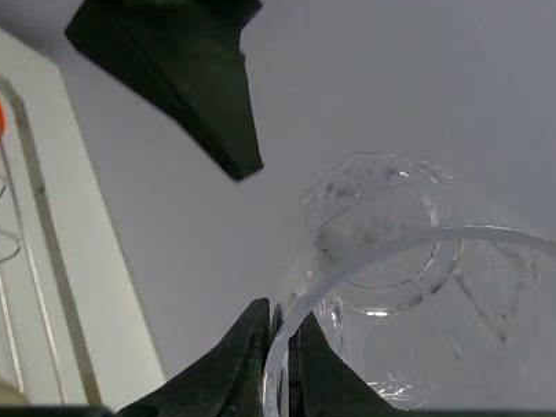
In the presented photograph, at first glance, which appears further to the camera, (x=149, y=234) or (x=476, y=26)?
(x=149, y=234)

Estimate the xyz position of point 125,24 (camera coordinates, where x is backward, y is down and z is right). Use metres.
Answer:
(-0.183, -0.060, -0.050)

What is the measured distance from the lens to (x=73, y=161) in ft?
2.57

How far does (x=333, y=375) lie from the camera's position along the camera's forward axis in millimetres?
90

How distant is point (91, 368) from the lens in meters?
0.42

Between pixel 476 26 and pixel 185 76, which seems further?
pixel 476 26

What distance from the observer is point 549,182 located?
0.57 metres

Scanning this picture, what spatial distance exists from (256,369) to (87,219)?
686mm

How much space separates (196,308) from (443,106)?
0.40 m

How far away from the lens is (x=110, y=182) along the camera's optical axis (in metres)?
0.80

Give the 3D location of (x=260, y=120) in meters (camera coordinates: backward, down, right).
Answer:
(-0.726, -0.115, -0.022)

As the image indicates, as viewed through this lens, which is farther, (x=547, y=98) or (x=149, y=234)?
(x=149, y=234)

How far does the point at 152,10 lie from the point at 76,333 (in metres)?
0.32

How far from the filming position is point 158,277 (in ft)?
2.41

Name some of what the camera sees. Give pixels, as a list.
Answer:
- clear plastic cup (453, 306)

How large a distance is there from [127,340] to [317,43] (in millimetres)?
451

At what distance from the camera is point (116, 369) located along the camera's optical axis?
626mm

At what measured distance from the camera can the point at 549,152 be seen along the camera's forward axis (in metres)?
0.58
